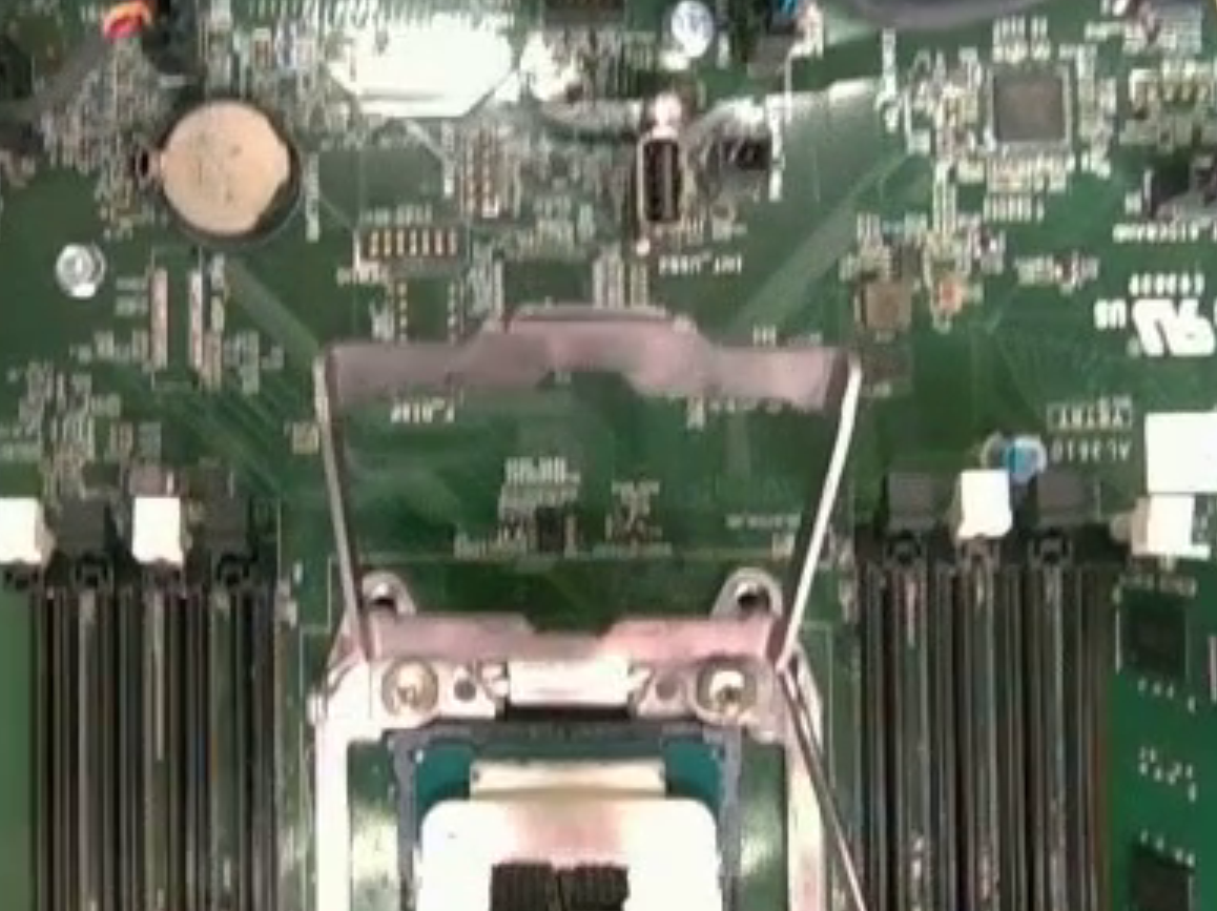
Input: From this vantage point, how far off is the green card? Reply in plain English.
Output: Depth: 16.2 cm.
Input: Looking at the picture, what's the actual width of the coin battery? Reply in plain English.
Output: About 2.3 cm, judging by the image.
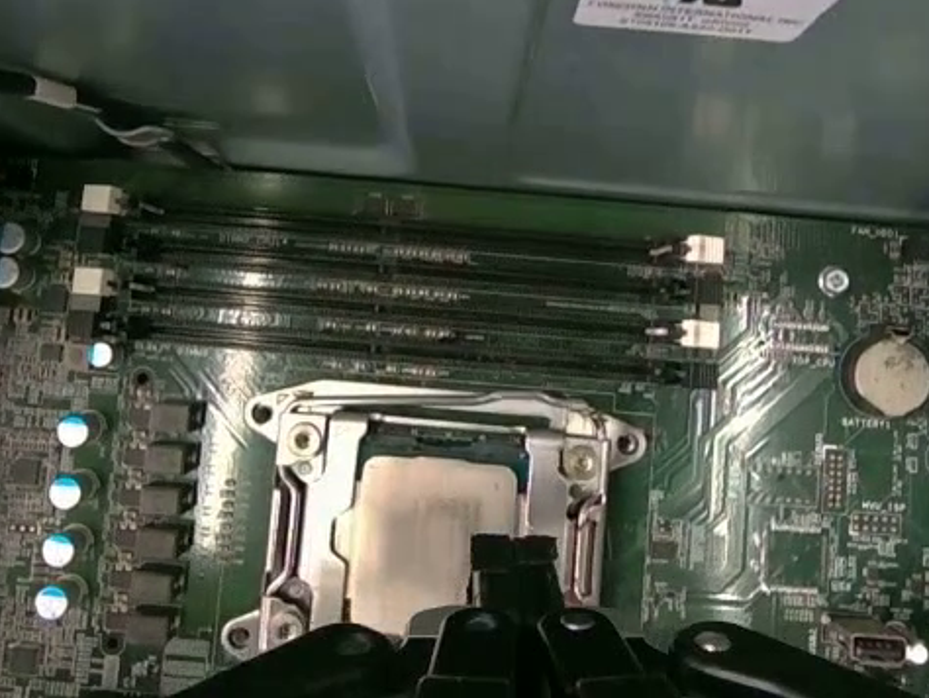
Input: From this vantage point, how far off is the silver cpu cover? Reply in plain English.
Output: Depth: 19.3 cm.
